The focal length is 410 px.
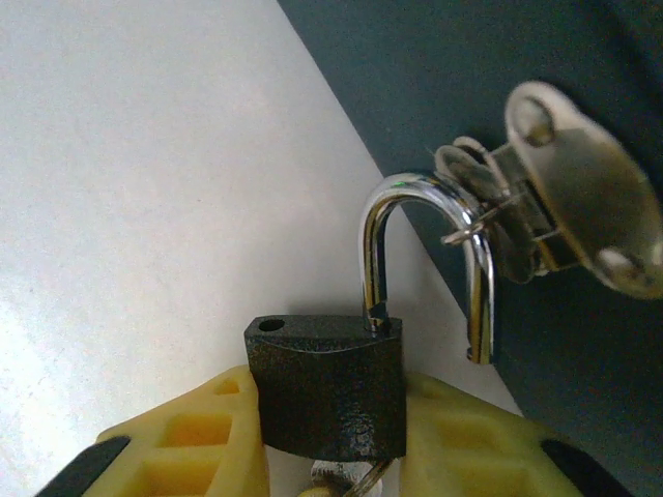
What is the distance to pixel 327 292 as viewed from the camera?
97mm

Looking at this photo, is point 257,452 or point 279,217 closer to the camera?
point 257,452

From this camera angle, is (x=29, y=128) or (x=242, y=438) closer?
(x=242, y=438)

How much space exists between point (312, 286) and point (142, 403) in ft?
0.155

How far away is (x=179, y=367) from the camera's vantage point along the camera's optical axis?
0.093m

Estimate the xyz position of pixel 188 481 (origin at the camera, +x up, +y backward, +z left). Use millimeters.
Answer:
(-35, -60, 21)

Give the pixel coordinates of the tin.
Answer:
[435,62]

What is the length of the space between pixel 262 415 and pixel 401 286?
45mm

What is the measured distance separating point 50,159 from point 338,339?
0.256 ft

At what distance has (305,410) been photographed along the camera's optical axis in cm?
7.8

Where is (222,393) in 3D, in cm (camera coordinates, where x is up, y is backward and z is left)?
(-2.9, -8.0, 2.1)

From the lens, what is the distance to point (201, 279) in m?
0.095

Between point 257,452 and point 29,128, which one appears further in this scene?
point 29,128

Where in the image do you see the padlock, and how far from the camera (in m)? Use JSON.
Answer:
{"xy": [326, 378], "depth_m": 0.076}

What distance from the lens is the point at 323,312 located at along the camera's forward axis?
0.317 ft

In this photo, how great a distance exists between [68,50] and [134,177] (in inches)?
1.33

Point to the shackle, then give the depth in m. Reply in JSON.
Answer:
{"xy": [414, 195], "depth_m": 0.069}

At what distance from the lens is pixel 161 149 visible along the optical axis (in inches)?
3.75

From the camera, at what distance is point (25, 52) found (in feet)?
0.308

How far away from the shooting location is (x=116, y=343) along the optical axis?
93 millimetres

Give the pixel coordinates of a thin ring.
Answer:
[463,171]
